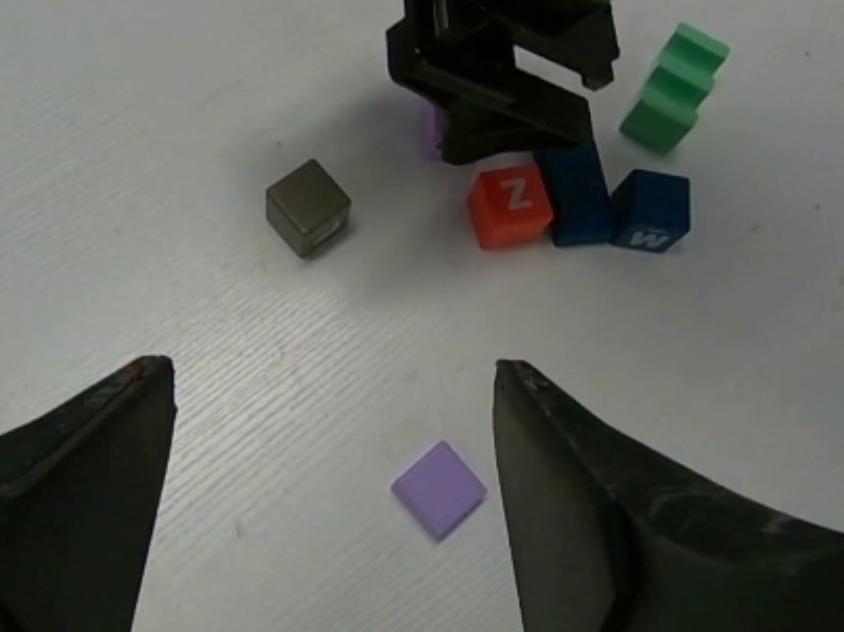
Suppose a hand presses on the camera-view left side of the blue block located at (652, 204) and shoves it sideways; will the blue block located at (652, 204) go away from the gripper or toward the gripper?
away from the gripper

Which would a vertical shutter slit moving right-to-left across the frame expose last, the red block located at (507, 201) or the blue block located at (652, 204)?
the red block

